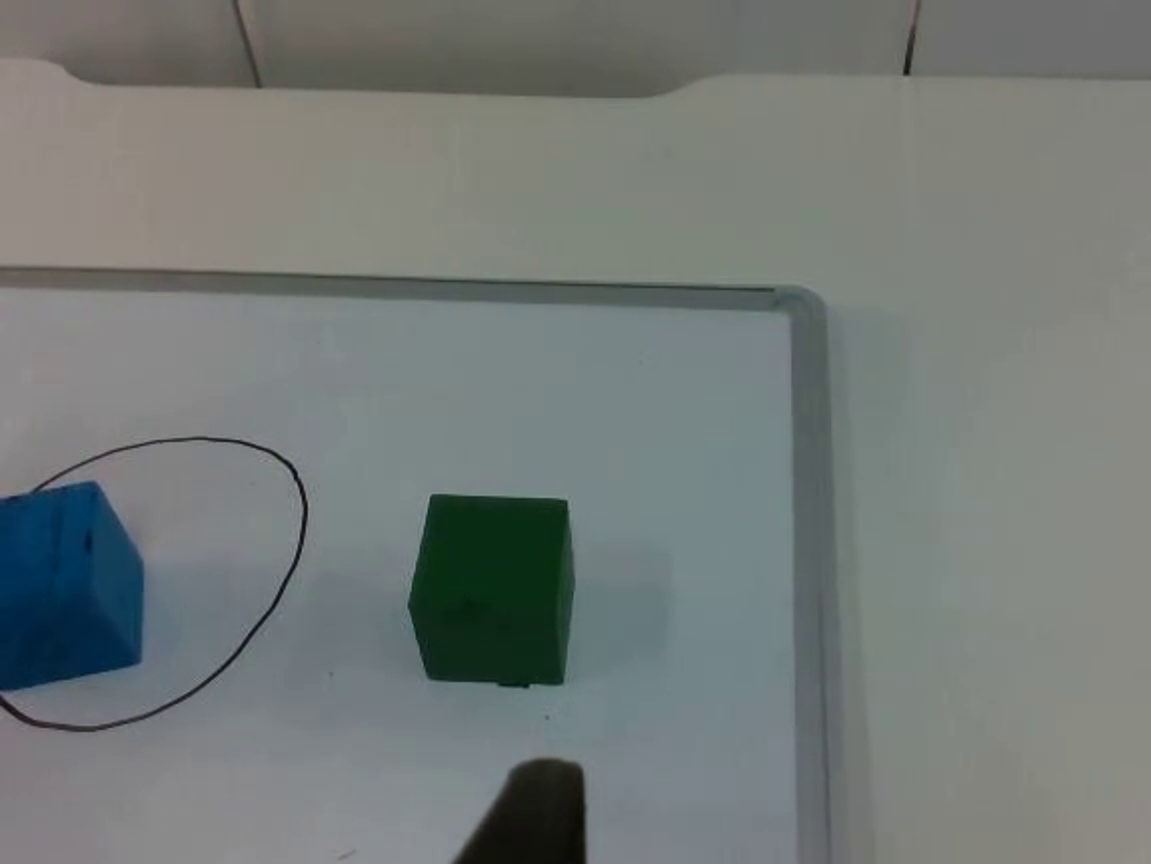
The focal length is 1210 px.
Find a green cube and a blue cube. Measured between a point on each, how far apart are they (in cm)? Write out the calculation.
Green cube: at (494, 585), depth ≈ 40.5 cm
Blue cube: at (60, 581), depth ≈ 41.1 cm
Gap across the image ≈ 14.5 cm
Depth gap = 41.1 - 40.5 = 0.6 cm
Distance = √(gap across the image² + depth gap²) = √(14.5² + 0.6²) = 14.5 cm
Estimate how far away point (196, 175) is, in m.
0.658
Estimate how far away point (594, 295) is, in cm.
57.8
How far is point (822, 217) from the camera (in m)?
0.622
